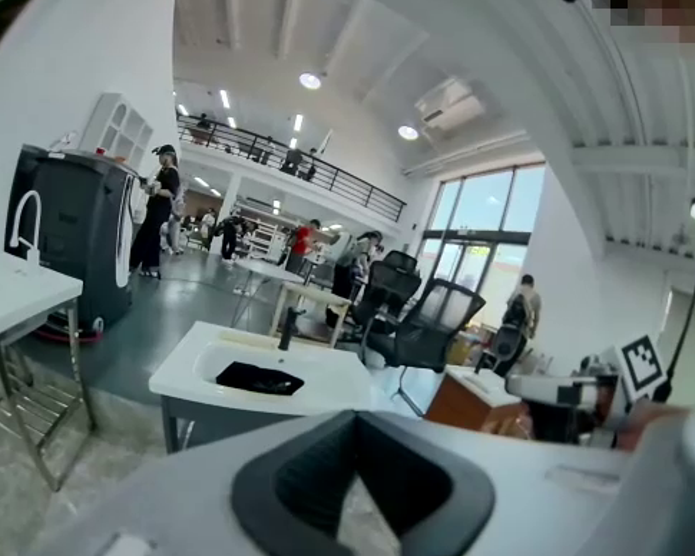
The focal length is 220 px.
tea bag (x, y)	Not visible
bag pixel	(260, 379)
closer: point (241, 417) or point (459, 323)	point (241, 417)
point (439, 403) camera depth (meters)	1.28
